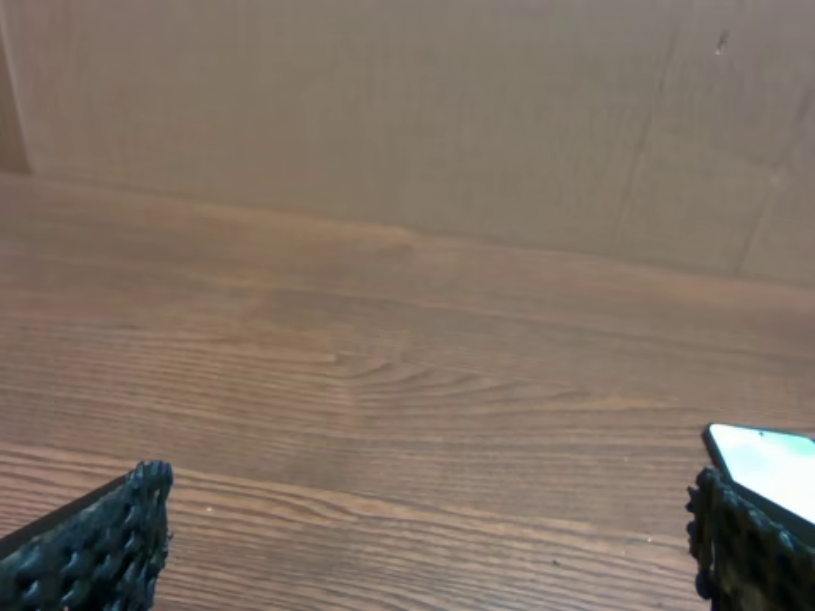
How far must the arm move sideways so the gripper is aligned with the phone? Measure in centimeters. Best guess: 21.8 cm to the right.
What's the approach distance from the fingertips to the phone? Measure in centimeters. Looks like 20.1 cm.
